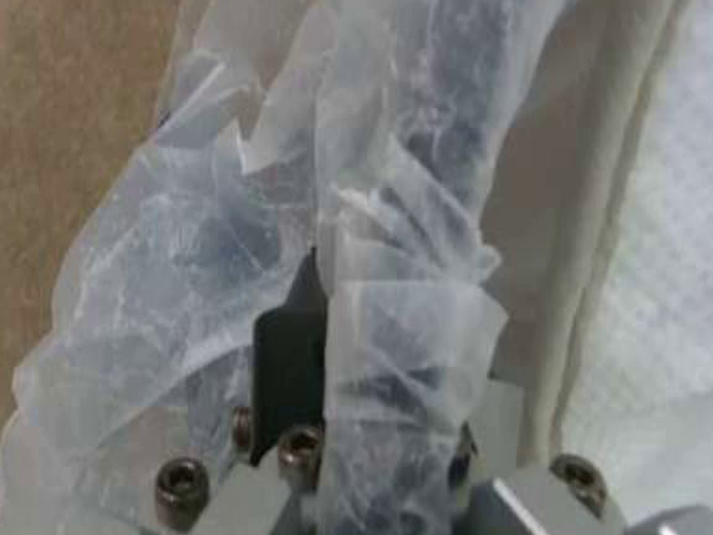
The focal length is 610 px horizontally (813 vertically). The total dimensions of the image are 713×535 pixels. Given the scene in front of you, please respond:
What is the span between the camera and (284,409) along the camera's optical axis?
0.384 ft

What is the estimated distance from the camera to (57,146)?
420 millimetres

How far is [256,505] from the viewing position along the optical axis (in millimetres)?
89

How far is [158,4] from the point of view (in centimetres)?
46.9

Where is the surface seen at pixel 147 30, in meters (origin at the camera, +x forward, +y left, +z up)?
(0.462, 0.164, 0.140)

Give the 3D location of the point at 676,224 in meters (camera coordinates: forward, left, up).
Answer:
(0.160, -0.078, 0.008)

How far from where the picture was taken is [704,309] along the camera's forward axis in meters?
0.177

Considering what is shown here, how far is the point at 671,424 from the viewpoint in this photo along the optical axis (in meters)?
0.198

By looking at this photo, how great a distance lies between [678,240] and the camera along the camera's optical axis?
0.537 ft

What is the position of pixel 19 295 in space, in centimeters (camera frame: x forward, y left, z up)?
(38.6, 23.0, -1.4)

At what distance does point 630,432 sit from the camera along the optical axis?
0.190m

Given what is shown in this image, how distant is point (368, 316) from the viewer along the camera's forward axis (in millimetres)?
101

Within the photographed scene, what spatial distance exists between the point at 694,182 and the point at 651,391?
2.19 inches
